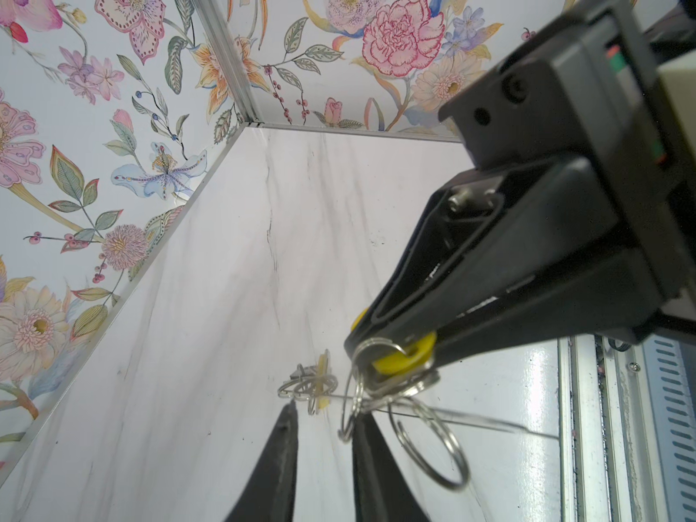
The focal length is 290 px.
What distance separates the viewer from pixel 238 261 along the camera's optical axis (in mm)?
550

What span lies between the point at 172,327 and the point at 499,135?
55.5 centimetres

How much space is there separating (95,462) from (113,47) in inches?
25.01

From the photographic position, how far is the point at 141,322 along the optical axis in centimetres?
50.8

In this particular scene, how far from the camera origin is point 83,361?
0.493 meters

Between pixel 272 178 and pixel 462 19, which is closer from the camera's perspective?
pixel 462 19

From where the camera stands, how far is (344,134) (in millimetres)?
701

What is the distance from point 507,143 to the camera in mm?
99

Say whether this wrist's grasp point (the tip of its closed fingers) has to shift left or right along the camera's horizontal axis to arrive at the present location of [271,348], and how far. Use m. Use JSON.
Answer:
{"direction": "left", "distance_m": 0.115}

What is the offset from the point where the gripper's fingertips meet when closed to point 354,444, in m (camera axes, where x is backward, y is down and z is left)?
(0.007, 0.002, -0.010)

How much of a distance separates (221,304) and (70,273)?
273 mm

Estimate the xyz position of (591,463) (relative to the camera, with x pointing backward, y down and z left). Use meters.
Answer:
(-0.356, 0.211, -0.269)

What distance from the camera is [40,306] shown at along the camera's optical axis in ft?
1.477

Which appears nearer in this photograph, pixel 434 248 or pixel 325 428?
pixel 434 248

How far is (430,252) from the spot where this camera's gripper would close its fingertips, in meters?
0.072

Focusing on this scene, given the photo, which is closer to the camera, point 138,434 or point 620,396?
point 620,396

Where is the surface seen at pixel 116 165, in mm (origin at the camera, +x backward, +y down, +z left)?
(-527, -173, 448)

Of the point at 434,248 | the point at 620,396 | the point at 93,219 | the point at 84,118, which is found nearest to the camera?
the point at 434,248

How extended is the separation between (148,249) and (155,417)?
0.347m

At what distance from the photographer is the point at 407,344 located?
0.090 m

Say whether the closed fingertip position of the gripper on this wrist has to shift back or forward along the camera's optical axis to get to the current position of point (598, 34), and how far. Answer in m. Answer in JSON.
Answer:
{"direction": "back", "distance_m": 0.023}

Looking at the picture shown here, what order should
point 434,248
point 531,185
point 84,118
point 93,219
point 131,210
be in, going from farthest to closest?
point 131,210, point 93,219, point 84,118, point 434,248, point 531,185

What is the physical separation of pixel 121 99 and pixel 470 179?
0.667m

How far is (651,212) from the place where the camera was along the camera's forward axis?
0.261ft

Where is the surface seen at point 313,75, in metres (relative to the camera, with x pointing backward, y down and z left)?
(-0.685, -0.416, 0.084)

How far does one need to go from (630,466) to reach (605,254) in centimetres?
41.8

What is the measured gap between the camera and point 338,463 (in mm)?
376
